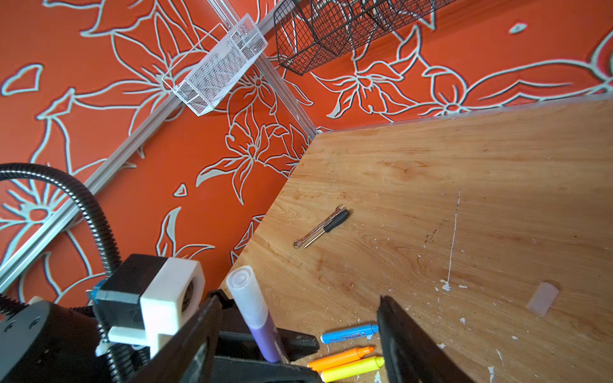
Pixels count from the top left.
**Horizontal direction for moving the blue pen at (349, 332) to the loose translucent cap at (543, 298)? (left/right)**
Right

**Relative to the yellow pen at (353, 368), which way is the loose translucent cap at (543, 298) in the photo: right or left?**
Right

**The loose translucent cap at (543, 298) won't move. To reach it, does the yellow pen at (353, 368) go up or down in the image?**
Up

